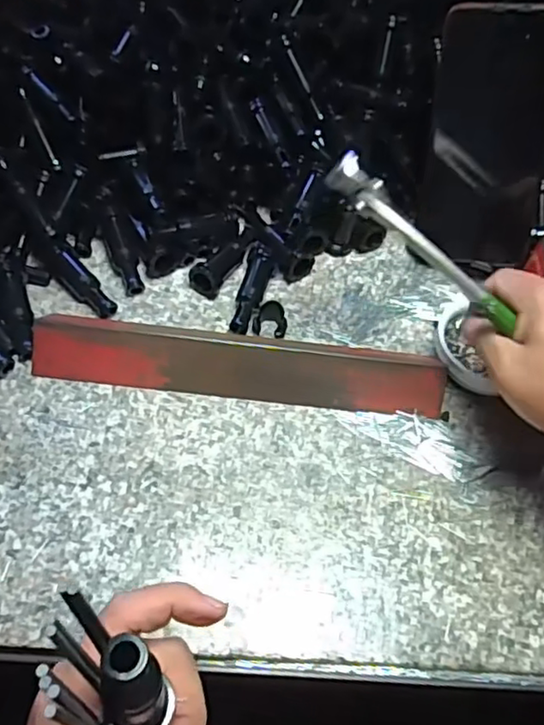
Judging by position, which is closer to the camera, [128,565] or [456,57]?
[128,565]

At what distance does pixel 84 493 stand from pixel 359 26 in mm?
407

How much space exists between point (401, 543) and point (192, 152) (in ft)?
1.02

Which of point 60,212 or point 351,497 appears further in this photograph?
point 60,212

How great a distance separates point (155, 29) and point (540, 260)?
371 mm

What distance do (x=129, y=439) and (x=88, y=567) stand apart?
0.258ft

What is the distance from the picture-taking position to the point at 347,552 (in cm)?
35.4

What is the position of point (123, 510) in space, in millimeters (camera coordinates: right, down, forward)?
(-84, 84, 356)

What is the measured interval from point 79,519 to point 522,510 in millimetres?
260

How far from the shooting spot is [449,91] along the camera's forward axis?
0.60 meters

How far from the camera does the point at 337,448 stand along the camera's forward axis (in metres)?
0.39

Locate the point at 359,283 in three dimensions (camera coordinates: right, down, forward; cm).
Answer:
(6.6, -6.0, 47.3)

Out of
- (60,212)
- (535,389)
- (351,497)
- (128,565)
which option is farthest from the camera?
(60,212)

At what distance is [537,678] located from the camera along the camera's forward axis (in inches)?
13.04

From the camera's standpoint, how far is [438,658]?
0.33 metres

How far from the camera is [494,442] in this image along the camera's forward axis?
0.41 metres

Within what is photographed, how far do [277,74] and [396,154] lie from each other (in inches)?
4.44

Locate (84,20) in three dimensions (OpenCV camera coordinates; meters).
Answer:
(-0.157, -0.287, 0.522)

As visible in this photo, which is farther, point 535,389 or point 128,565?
point 128,565

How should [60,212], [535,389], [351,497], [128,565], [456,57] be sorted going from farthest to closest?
[456,57], [60,212], [351,497], [128,565], [535,389]

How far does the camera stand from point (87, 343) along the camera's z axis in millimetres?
393

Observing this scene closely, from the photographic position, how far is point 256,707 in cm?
91.3

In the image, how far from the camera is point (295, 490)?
0.37 m
